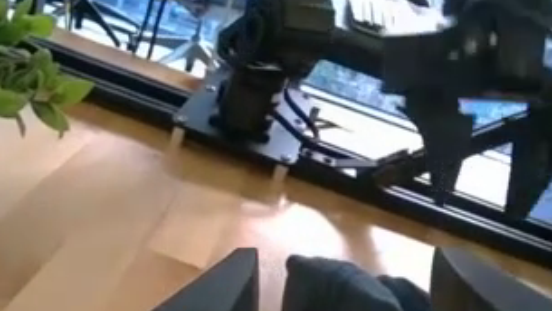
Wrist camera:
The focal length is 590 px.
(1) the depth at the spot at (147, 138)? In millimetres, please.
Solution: Depth: 572mm.
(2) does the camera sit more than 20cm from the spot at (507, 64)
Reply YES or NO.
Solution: YES
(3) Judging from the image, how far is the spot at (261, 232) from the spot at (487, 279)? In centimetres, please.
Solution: I get 40.7cm.
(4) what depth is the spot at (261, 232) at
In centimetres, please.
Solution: 48.8cm from the camera.
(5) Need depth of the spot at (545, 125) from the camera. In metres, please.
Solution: Roughly 0.342m.
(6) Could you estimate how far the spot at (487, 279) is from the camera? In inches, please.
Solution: 3.4in.
